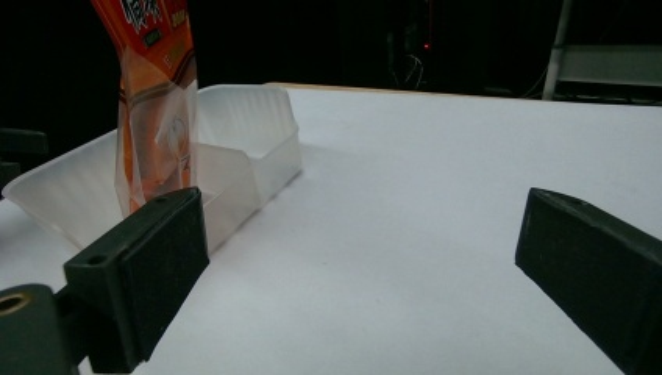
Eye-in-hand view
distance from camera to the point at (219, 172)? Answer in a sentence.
The distance from the camera to the point at (219, 172) is 34.7 centimeters.
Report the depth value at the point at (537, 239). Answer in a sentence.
Seen from the camera, the point at (537, 239) lies at a depth of 8.8 centimeters.
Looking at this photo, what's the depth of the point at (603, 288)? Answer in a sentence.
The point at (603, 288) appears at a camera distance of 7.0 centimeters.
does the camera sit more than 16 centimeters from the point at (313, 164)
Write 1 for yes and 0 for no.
1
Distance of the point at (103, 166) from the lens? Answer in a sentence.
The camera depth at the point at (103, 166) is 33.1 centimeters.
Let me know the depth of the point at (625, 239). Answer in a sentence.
The estimated depth of the point at (625, 239) from the camera is 6.6 centimeters.
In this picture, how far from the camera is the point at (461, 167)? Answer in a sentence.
The distance from the camera to the point at (461, 167) is 33.8 centimeters.
